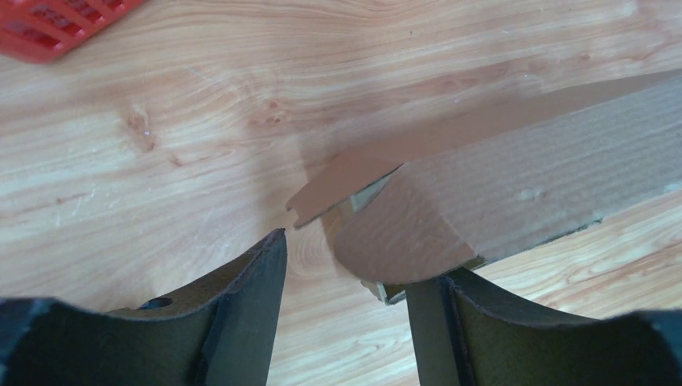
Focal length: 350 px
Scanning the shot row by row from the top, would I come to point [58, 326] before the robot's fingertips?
no

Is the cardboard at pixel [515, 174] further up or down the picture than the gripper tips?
up

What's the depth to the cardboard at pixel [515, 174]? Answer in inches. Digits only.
4.8

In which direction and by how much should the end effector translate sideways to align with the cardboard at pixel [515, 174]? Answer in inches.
right: 2.4

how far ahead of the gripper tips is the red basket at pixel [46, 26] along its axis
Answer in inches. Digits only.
4.2

